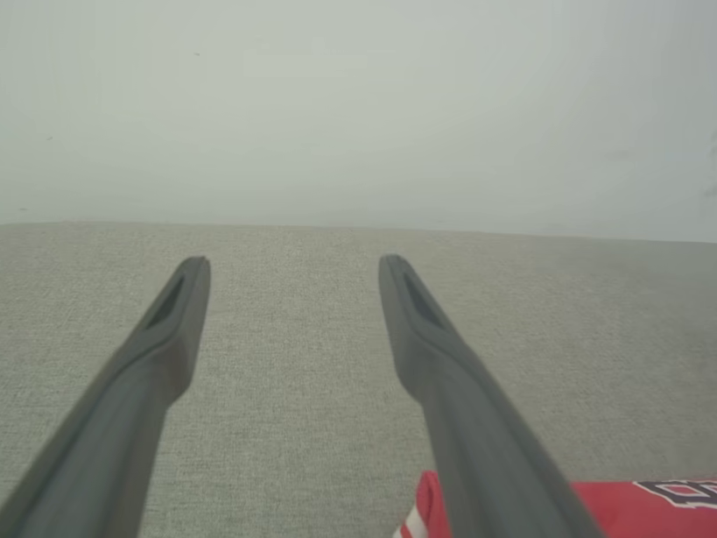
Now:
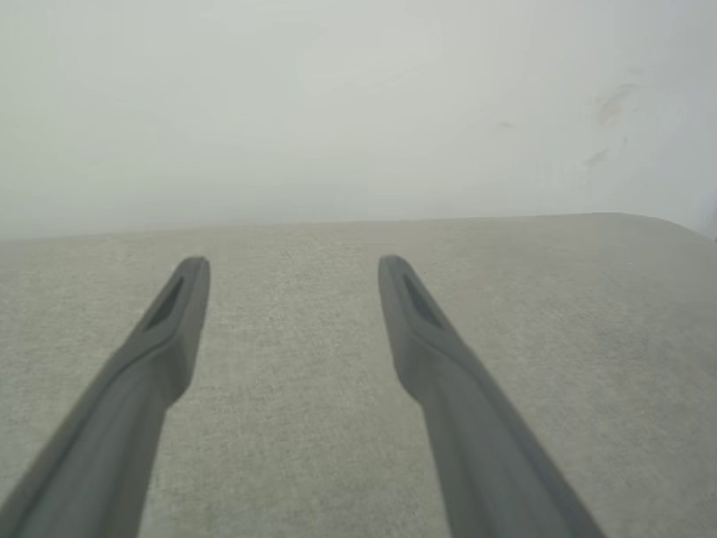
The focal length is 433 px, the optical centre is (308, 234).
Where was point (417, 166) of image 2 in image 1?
[526, 189]
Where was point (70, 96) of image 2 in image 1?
[248, 121]
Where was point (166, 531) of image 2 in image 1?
[357, 401]
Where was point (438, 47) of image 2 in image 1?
[553, 84]
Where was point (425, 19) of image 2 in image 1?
[542, 60]
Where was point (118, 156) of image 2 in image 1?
[276, 168]
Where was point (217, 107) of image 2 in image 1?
[357, 132]
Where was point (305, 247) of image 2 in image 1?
[431, 246]
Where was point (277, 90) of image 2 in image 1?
[407, 119]
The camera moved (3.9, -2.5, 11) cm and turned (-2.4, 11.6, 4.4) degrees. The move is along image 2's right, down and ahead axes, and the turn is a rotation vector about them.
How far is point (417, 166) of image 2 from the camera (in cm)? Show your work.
Match in image 1: (526, 189)
Lens distortion: small
With the camera's turn undone = (526, 189) rotated by (2.4, -11.6, -4.4) degrees = (422, 162)
Parallax in x = 422 - 417 = 5 px, too small to triangulate
Estimated depth ≈ 62.8 cm
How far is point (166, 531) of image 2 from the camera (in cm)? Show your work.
Match in image 1: (357, 401)
Lens distortion: too large to triangulate
Estimated depth ≈ 16.9 cm
